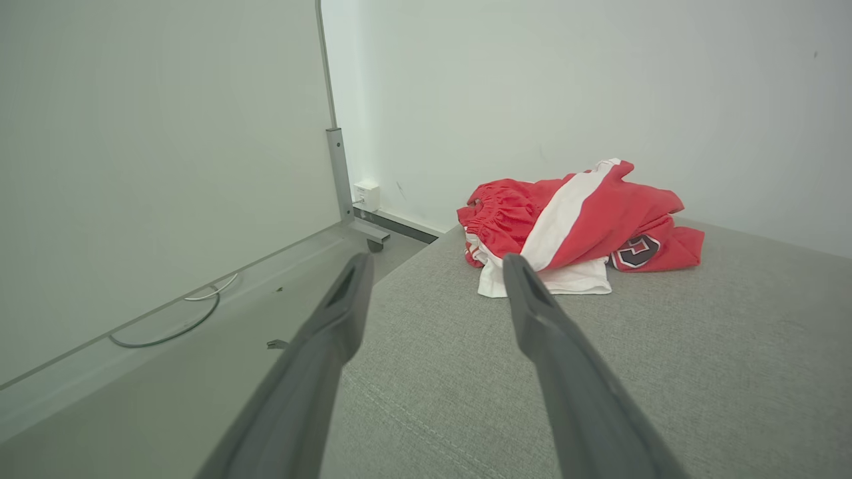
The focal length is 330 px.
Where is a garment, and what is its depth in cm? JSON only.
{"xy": [584, 220], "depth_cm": 33.1}
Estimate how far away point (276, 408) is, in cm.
6.1
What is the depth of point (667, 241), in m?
0.343
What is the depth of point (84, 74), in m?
0.518
